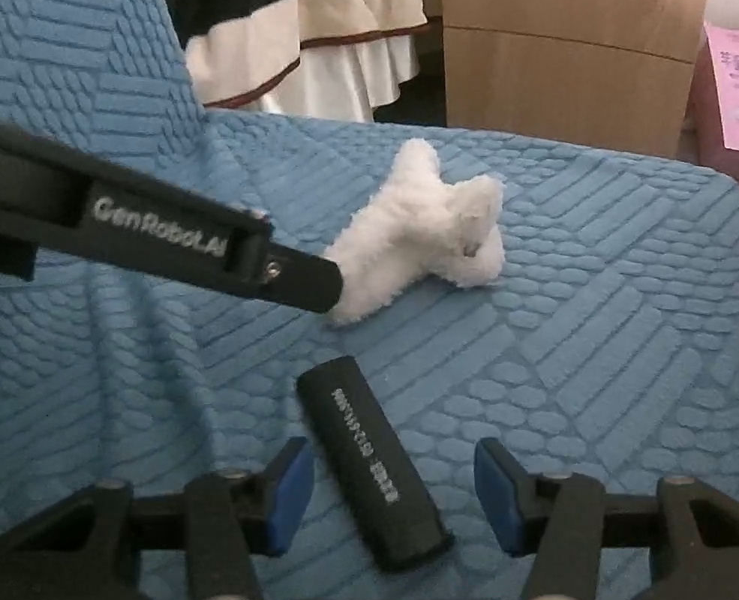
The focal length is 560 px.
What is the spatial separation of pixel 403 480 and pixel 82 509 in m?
0.102

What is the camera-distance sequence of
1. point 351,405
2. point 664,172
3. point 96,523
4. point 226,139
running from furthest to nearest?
point 226,139
point 664,172
point 351,405
point 96,523

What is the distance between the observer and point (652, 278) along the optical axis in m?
0.221

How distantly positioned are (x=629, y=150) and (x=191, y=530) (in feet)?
3.162

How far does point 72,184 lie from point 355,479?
0.373ft

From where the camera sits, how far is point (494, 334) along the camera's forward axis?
8.34 inches

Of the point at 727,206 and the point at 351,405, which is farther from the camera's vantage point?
the point at 727,206

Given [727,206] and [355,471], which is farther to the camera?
[727,206]

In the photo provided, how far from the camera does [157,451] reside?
18.5 cm

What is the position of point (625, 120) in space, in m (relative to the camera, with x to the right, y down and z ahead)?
(0.423, -0.305, 0.821)

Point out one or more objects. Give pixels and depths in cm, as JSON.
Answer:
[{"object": "blue quilted seat", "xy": [611, 334], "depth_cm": 20.4}]

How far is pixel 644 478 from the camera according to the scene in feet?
0.517

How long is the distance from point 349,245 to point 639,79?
0.765 meters

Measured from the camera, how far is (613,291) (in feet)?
0.716

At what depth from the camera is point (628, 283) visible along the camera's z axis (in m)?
0.222

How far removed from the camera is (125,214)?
0.117m

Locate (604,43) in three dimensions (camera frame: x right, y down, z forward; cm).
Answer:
(35.8, -40.2, 73.8)

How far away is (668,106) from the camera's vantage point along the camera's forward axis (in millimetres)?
768
